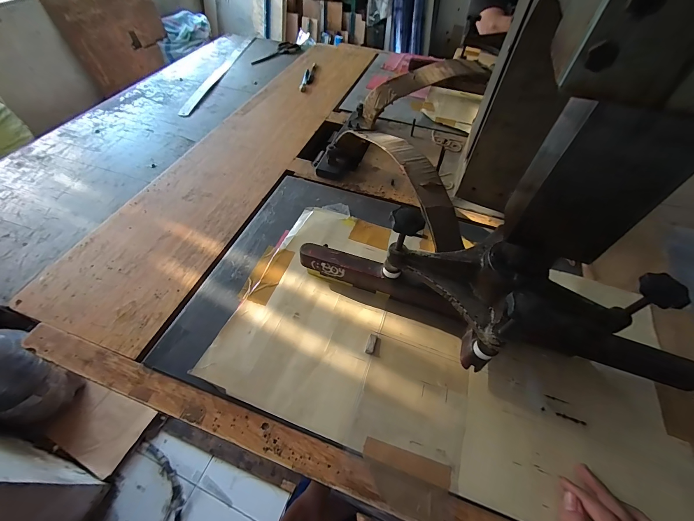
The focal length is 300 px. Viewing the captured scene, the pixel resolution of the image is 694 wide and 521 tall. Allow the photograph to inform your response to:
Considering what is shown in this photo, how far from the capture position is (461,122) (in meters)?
0.732

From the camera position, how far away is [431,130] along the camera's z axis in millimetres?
712

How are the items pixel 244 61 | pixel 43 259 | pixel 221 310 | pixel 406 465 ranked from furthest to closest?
pixel 244 61 > pixel 43 259 > pixel 221 310 > pixel 406 465

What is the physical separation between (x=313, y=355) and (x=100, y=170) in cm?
59.3

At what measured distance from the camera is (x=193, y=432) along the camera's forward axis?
1067 millimetres

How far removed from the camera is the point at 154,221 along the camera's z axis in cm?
51.6

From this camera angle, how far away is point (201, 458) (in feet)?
3.376

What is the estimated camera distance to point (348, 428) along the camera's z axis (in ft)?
1.097

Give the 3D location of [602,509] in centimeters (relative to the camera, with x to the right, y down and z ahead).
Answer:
(23.5, 22.9, 27.8)

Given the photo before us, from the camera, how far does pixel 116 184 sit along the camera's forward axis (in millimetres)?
586

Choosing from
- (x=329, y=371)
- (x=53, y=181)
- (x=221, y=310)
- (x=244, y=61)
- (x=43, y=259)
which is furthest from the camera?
(x=244, y=61)

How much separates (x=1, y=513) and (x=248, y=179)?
35.37 inches

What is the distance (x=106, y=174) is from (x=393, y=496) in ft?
2.394

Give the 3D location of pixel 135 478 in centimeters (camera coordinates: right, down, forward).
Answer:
(-68.7, 70.7, 98.4)

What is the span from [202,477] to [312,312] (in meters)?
0.963

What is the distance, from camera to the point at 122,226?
1.646 ft

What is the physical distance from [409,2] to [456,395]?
110.73 inches

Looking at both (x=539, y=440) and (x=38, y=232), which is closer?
(x=539, y=440)

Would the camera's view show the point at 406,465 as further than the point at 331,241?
No

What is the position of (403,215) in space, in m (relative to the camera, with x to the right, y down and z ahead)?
(0.058, -0.046, 0.311)

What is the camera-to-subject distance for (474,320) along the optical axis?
0.313 m

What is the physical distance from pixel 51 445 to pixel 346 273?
1.303m

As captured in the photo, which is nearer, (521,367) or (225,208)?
(521,367)
